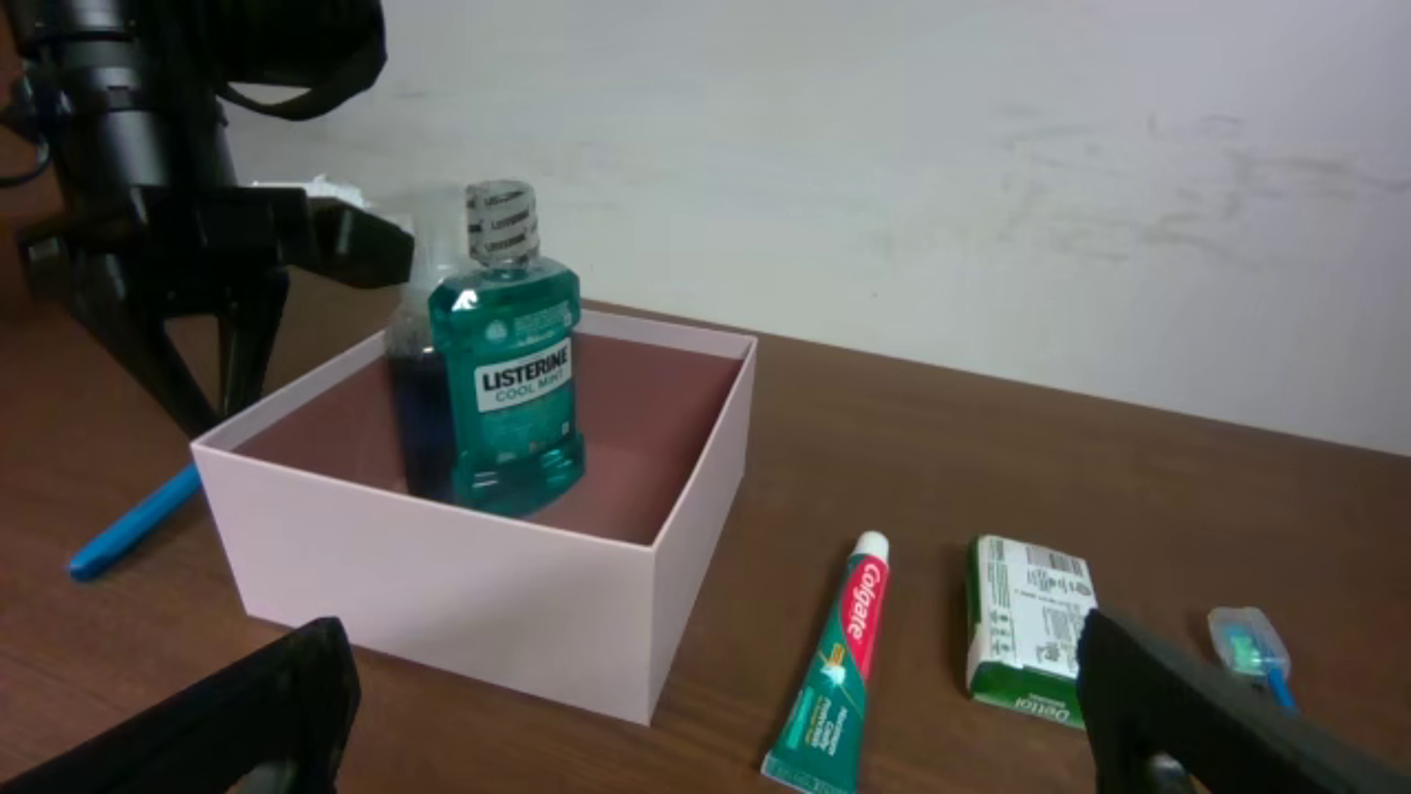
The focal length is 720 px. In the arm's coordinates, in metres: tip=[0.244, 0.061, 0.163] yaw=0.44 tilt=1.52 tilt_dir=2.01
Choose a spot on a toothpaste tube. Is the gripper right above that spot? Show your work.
Toothpaste tube: pixel (816, 757)
Where the gripper would land: below the picture
Error right in the picture ≈ 0.053 m
Error up in the picture ≈ 0.105 m
Picture right, in the arm's axes = (cos(yaw), sin(yaw)) = (cos(0.44), sin(0.44)) = (0.905, 0.426)
Picture up, in the arm's axes = (-sin(yaw), cos(yaw)) = (-0.426, 0.905)
Move = error right × picture right + error up × picture up = 0.053 × (0.905, 0.426) + 0.105 × (-0.426, 0.905) = (0.003, 0.118) m
Goal = tip + move = (0.244, 0.061) + (0.003, 0.118) = (0.247, 0.179) m
Length of the move = √(0.003² + 0.118²) = 0.118 m
Lined up (within 0.02 m)? 0.118 ≥ 0.02, so no
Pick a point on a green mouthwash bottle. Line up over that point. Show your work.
Green mouthwash bottle: pixel (508, 309)
Where the gripper would land: below the picture
Error right in the picture ≈ -0.090 m
Error up in the picture ≈ 0.249 m
Picture right, in the arm's axes = (cos(yaw), sin(yaw)) = (cos(0.44), sin(0.44)) = (0.905, 0.426)
Picture up, in the arm's axes = (-sin(yaw), cos(yaw)) = (-0.426, 0.905)
Move = error right × picture right + error up × picture up = -0.090 × (0.905, 0.426) + 0.249 × (-0.426, 0.905) = (-0.188, 0.187) m
Goal = tip + move = (0.244, 0.061) + (-0.188, 0.187) = (0.056, 0.248) m
Length of the move = √((-0.188)² + 0.187²) = 0.265 m
Lined up already (within 0.02 m)? 0.265 ≥ 0.02, so no
